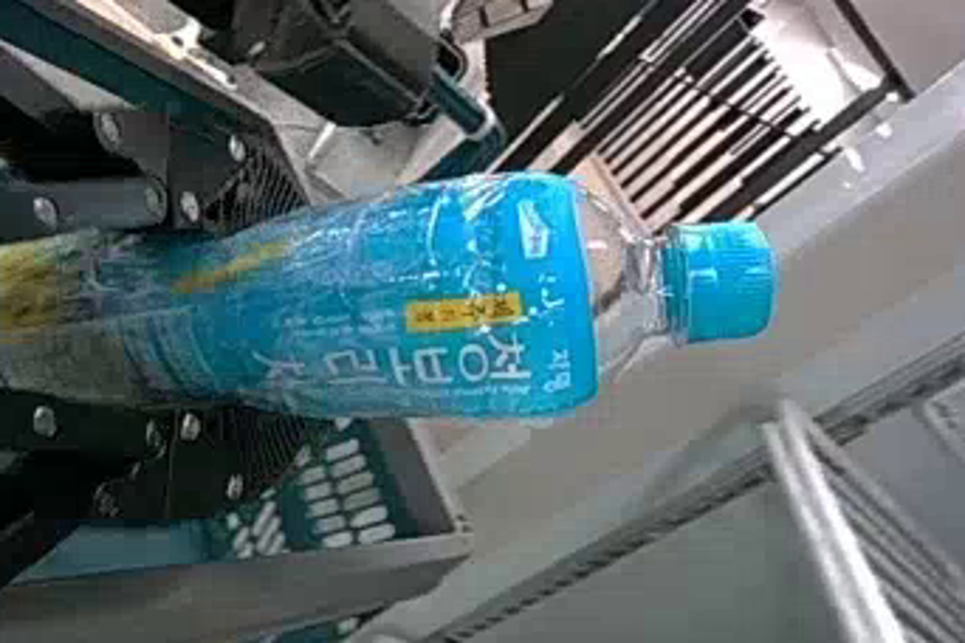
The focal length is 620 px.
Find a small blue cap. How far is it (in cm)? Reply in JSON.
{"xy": [718, 258], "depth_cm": 11.4}
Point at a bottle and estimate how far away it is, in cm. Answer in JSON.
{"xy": [452, 297], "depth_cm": 10.4}
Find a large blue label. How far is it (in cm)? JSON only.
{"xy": [399, 305], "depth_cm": 10.8}
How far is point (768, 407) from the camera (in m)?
0.28
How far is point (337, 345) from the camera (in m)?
0.12
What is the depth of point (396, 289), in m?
0.11
